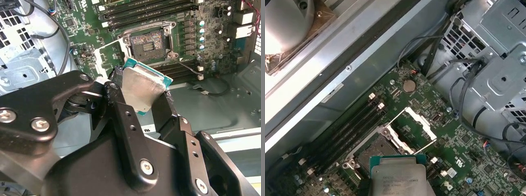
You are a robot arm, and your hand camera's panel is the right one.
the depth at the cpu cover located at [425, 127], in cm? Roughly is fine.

32

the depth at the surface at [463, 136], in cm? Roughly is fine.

32

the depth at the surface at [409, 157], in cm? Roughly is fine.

17

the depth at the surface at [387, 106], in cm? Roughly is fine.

32

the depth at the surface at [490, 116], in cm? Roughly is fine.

34

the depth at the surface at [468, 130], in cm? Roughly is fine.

32

